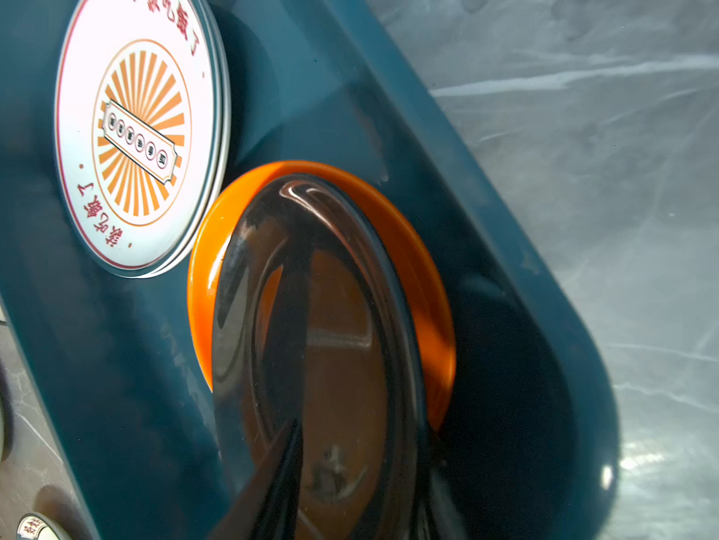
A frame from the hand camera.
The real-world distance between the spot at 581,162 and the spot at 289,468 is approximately 142 mm.
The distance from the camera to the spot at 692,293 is 111 mm.
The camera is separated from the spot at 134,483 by 181 mm.
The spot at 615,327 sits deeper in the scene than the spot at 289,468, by 43 mm.
